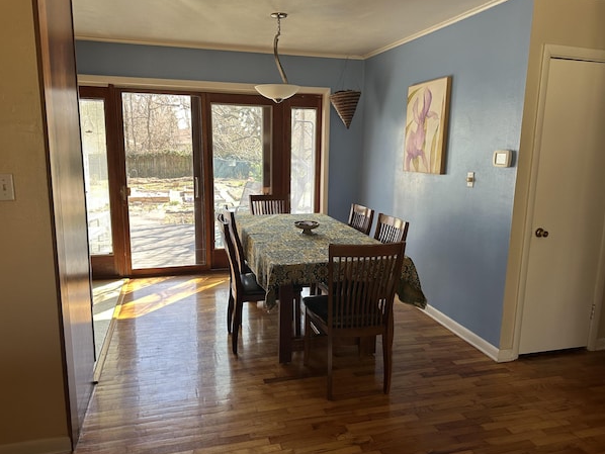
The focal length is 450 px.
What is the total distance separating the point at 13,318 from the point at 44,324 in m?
0.13

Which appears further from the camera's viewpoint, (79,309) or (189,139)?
(189,139)

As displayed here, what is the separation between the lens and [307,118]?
207 inches

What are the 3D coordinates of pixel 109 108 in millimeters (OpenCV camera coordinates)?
(-1976, -1213, 4611)

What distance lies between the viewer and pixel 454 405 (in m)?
2.59

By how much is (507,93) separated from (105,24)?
3.33 m

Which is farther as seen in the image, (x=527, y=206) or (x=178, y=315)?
(x=178, y=315)

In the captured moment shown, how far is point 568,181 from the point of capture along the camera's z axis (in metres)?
3.05

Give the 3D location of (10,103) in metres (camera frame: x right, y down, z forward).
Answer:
(-1.24, -0.52, 1.91)

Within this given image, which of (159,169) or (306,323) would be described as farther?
(159,169)

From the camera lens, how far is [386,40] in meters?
4.40

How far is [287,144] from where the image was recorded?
520 centimetres

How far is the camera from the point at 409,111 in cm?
422

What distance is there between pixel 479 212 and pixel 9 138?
2950 mm

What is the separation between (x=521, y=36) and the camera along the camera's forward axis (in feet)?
9.51

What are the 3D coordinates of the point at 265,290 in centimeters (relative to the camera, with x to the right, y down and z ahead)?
(-24, 42, 292)

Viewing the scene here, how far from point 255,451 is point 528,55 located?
111 inches

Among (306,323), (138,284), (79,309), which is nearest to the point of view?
(79,309)

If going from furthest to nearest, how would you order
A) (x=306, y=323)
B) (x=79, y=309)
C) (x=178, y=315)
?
(x=178, y=315), (x=306, y=323), (x=79, y=309)

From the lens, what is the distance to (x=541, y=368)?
10.1 ft

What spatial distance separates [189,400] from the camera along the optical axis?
8.47ft

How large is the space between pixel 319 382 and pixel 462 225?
1690mm

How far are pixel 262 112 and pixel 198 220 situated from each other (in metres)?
1.43
